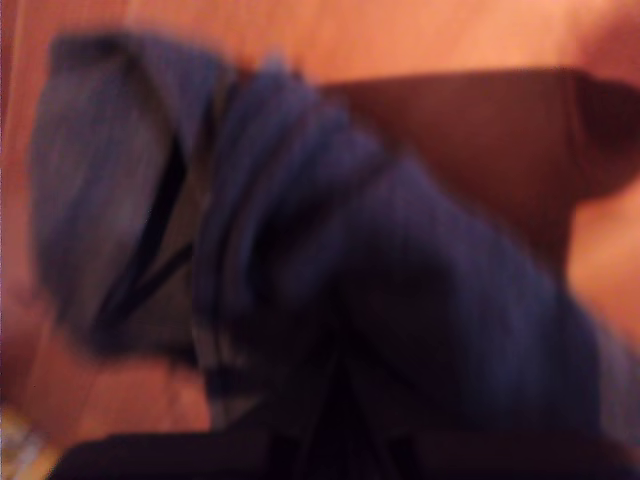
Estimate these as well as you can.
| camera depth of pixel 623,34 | 0.084 metres |
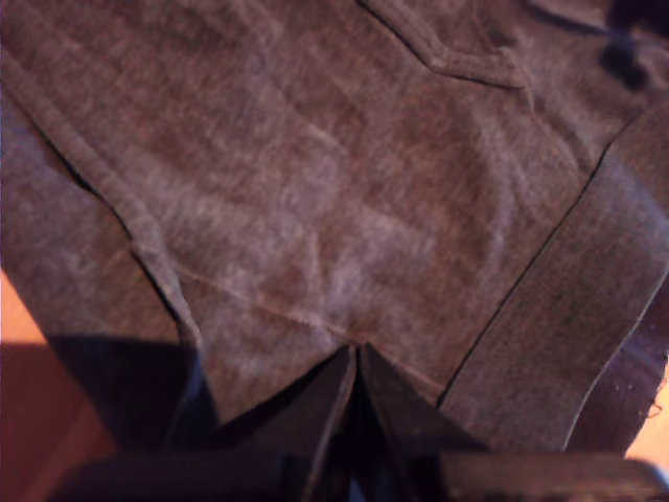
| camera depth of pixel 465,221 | 0.147 metres |
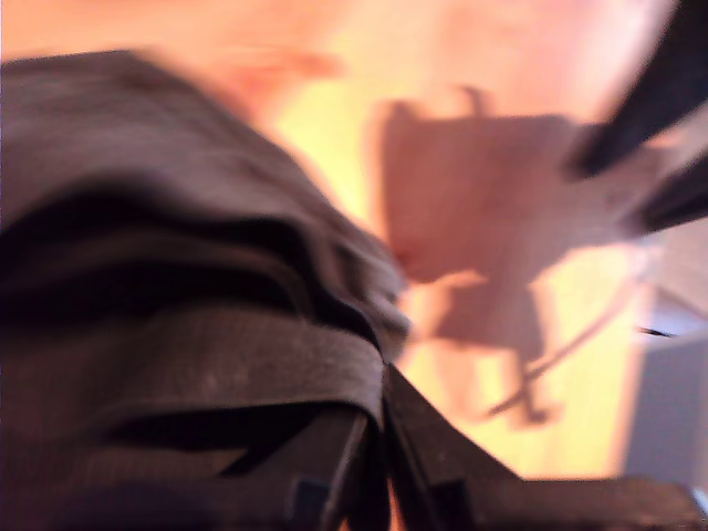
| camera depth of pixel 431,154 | 0.253 metres |
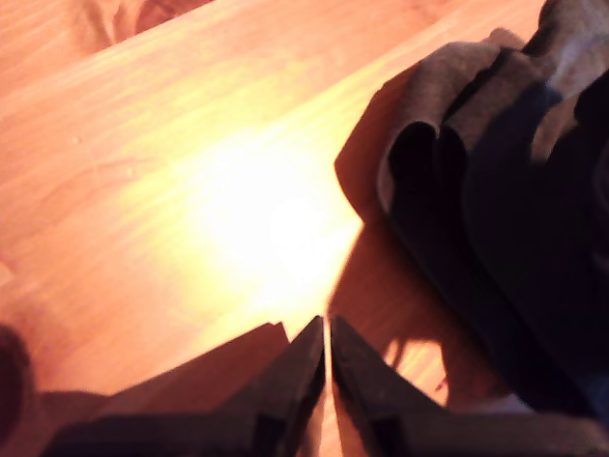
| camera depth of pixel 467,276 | 0.182 metres |
